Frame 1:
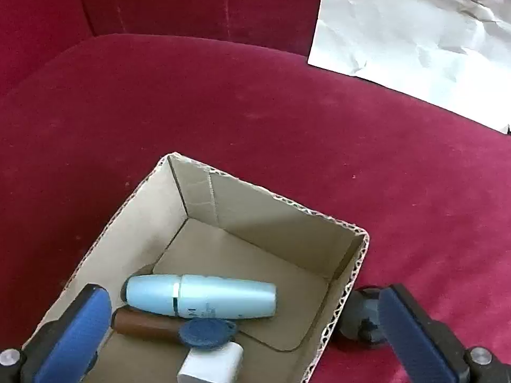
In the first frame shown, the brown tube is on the left.
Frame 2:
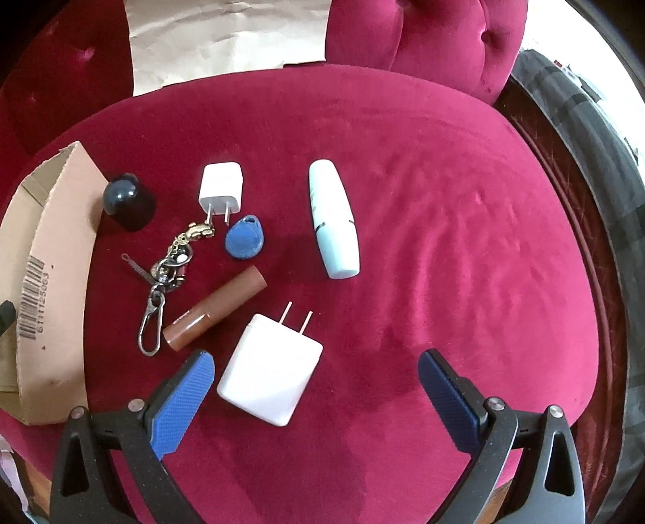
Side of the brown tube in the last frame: left.
